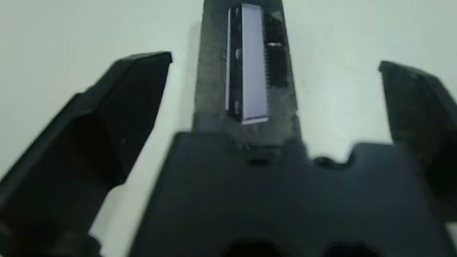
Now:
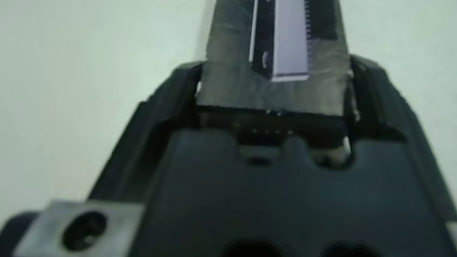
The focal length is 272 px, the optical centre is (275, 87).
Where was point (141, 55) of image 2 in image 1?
[177, 88]
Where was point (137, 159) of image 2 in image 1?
on the gripper
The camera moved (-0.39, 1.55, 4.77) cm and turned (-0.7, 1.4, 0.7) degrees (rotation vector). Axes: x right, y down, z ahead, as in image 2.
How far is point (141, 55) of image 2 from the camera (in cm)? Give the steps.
In image 1: (177, 88)
Lens distortion: small
Without the rotation = (177, 88) rotated by (0.7, -1.4, -0.7) degrees = (169, 86)
Shift in y = 86 - 55 = 31 px
Pixels from centre = 86 - 87 = -1 px
Depth = (focal length * move down - pixels from centre * move ahead) / shift = (272 * 1.55 - (-1) * 4.77) / 31 = (421.6 - (-4.77)) / 31 = 426.37 / 31 = 13.8 cm
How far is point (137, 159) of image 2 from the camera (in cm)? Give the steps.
In image 1: it moves with the camera, so can't triangulate
Depth by eye: about 6.6 cm
